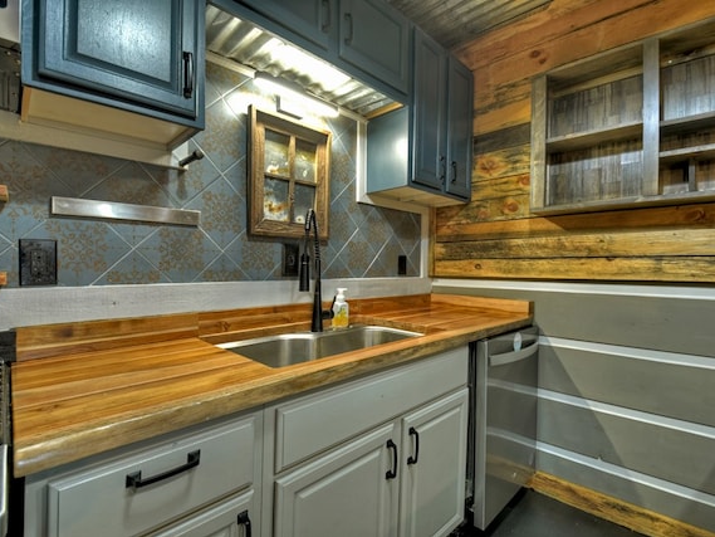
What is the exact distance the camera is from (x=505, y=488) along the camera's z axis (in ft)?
5.52

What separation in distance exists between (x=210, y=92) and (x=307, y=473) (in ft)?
4.65

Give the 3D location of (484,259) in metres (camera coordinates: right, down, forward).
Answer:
(0.81, -0.06, 2.22)

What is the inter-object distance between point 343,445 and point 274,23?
1405 millimetres

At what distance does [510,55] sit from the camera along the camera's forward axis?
6.92 feet

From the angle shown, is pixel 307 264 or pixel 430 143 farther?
pixel 430 143

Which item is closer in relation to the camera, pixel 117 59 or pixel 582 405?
pixel 117 59

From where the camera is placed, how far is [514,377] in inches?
67.8

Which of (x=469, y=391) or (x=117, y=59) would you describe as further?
(x=469, y=391)

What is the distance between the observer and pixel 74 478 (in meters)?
0.63

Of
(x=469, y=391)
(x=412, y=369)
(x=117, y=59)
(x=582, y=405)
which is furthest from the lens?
(x=582, y=405)

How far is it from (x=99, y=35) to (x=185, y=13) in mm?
251

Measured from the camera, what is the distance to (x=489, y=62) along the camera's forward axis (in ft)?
7.23

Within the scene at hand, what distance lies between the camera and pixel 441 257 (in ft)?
8.00

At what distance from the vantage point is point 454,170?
2.12m

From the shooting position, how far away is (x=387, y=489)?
3.91 feet

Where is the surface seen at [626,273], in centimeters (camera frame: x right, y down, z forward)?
(133, 3, 169)

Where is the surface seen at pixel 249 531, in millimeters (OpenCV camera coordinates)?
(-249, 610, 836)

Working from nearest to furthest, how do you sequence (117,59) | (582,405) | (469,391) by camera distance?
(117,59) < (469,391) < (582,405)

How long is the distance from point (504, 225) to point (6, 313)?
7.27ft

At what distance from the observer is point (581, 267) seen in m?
1.83

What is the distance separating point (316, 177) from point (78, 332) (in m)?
1.13

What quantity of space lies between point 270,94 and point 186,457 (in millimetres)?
1465
